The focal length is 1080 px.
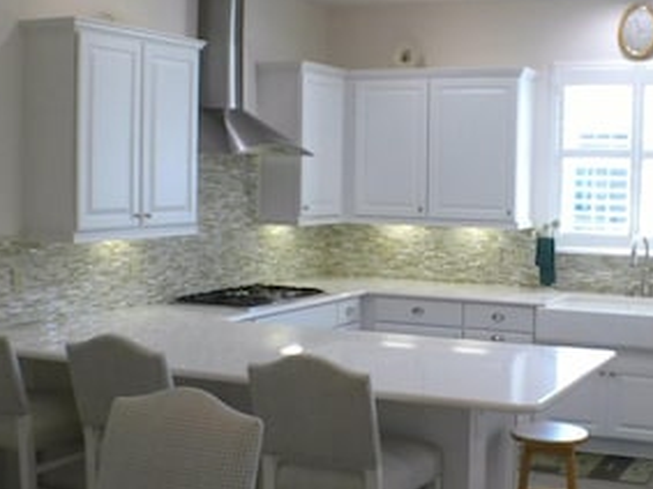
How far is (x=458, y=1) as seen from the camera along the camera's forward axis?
6820mm

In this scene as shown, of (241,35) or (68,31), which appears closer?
(68,31)

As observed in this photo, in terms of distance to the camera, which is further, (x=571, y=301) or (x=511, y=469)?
(x=571, y=301)

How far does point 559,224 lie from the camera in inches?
264

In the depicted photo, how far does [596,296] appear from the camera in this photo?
21.1 ft

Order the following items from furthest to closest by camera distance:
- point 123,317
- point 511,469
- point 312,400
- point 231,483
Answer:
point 123,317
point 511,469
point 312,400
point 231,483

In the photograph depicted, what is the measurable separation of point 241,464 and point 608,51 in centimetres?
469

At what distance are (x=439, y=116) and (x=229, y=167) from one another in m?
1.32

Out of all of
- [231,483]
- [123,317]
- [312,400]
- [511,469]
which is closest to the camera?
[231,483]

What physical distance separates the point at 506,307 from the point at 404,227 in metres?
1.19

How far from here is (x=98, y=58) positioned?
4865mm

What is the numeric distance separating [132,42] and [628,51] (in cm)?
301

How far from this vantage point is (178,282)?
5942 mm

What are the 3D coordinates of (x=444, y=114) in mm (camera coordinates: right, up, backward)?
(723, 798, -6605)

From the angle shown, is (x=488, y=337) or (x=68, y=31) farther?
(x=488, y=337)

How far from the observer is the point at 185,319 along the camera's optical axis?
5.16 metres

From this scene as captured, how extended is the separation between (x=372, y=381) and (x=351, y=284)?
3.33m

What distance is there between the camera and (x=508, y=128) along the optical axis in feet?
21.1

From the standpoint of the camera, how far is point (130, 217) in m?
5.08

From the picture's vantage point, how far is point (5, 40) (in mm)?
4823

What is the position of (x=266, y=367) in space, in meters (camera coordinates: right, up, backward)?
(-0.18, -0.38, -3.41)

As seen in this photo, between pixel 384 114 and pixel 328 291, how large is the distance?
1218mm

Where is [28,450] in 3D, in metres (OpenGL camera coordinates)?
(-1.11, -0.78, -4.21)
